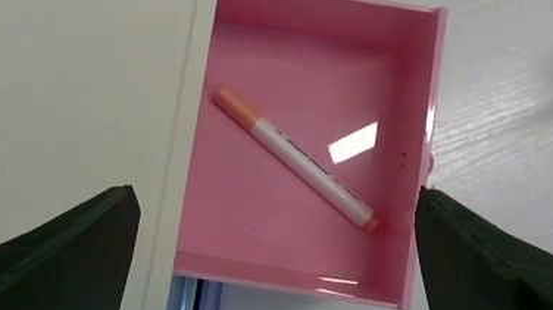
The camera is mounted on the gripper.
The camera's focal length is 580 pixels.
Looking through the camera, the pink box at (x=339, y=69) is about 35.0 centimeters away.
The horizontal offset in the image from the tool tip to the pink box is 3.4 centimeters right.
